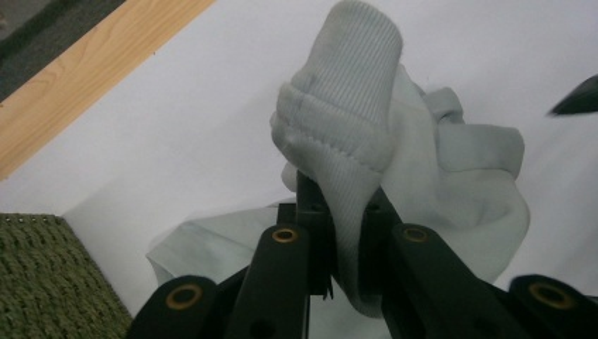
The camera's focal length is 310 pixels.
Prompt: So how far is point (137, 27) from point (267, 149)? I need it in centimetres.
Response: 22.7 centimeters

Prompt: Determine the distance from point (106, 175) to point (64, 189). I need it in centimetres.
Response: 4.6 centimeters

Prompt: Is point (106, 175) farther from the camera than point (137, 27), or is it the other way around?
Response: Point (137, 27)

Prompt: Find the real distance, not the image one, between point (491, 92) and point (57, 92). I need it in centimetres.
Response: 47.1 centimeters

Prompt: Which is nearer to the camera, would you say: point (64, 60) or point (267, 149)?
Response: Point (267, 149)

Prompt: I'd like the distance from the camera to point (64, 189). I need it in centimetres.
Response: 30.7 centimeters

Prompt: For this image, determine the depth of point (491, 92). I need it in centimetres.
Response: 29.5 centimeters

